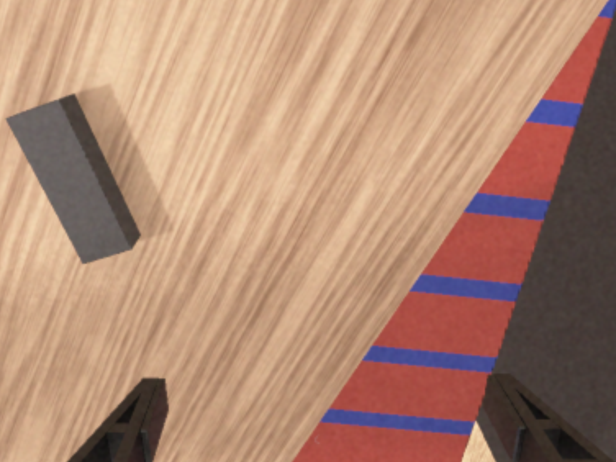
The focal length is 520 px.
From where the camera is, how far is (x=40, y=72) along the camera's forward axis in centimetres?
20.4

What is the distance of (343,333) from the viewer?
26.1 centimetres

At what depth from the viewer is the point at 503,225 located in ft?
0.796

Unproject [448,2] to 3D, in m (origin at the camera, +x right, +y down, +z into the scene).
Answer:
(0.054, -0.088, 0.203)

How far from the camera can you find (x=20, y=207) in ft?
0.741

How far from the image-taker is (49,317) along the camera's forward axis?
249mm

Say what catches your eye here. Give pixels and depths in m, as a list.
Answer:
- block [76,177]: 0.205 m

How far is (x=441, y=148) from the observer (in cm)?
22.6

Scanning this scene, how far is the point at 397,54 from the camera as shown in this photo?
0.209m

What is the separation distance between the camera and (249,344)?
26.1 centimetres
